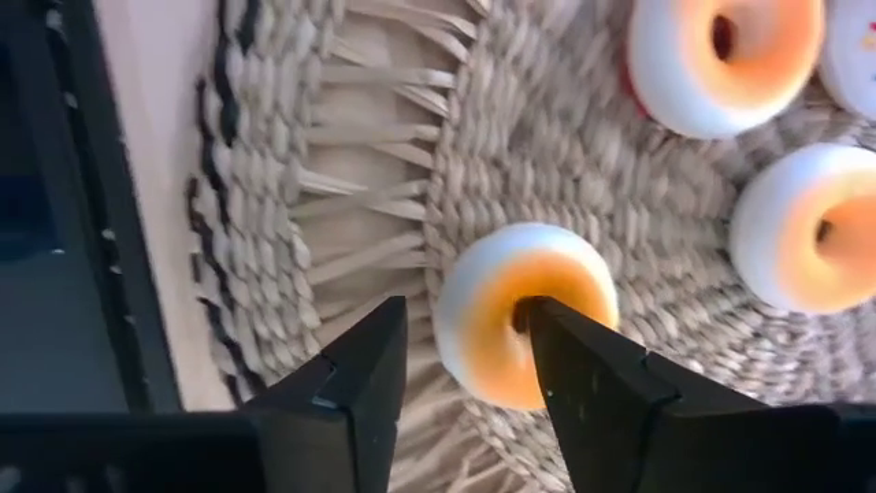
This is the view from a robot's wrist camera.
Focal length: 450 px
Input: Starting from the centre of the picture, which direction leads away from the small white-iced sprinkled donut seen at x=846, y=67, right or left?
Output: left
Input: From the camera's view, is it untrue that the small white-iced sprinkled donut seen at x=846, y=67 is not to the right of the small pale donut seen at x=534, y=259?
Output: yes
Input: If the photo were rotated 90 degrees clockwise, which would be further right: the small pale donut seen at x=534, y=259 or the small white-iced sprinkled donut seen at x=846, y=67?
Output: the small white-iced sprinkled donut
